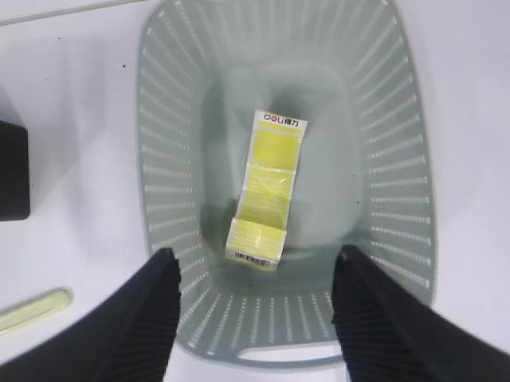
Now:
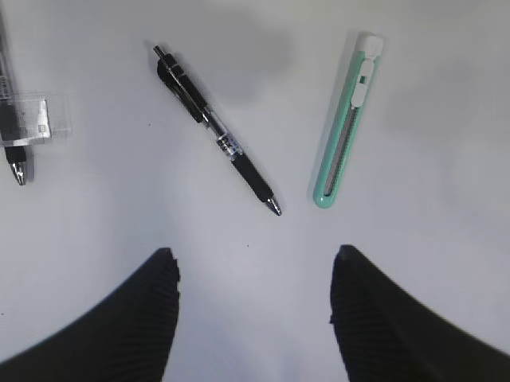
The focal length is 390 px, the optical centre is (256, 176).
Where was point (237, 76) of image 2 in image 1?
out of view
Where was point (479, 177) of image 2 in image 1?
out of view
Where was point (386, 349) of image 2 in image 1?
on the gripper
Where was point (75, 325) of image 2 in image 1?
on the gripper
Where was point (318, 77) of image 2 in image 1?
out of view
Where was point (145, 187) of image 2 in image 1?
out of view
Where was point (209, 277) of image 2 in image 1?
out of view
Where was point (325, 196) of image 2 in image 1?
out of view
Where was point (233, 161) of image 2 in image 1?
out of view
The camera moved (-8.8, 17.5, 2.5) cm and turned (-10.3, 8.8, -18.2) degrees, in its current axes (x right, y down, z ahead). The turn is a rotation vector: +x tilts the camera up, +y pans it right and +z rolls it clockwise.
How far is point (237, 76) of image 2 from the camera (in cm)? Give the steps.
Same point in image 1: out of view, so can't triangulate
Depth ≈ 28.0 cm
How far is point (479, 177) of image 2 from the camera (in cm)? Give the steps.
Same point in image 1: out of view, so can't triangulate
Depth ≈ 30.9 cm
